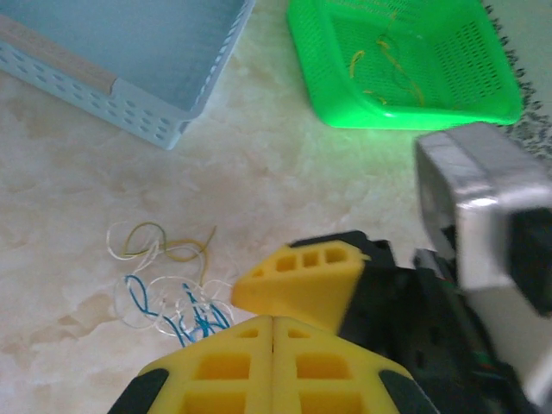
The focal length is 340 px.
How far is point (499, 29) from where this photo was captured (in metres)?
0.551

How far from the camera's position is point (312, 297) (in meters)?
0.160

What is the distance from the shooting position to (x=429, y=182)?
110 millimetres

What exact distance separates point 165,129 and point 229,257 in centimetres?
13.4

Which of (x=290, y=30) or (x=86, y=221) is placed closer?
(x=86, y=221)

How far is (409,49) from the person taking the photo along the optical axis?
583mm

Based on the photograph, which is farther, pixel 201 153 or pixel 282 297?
pixel 201 153

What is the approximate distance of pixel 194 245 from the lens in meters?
0.323

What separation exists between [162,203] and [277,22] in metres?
0.308

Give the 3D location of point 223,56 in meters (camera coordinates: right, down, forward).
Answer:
(-0.041, -0.136, 0.300)

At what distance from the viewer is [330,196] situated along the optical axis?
41.7cm

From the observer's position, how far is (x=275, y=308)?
166mm

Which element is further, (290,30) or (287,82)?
(290,30)

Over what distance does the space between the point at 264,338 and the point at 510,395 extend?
0.277ft

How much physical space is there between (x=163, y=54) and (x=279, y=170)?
177 millimetres

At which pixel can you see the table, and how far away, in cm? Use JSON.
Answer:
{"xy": [285, 181], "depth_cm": 39.1}

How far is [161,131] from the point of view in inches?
11.82

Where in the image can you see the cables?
[168,289]

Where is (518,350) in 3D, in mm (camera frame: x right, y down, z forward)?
(83, 47, 112)
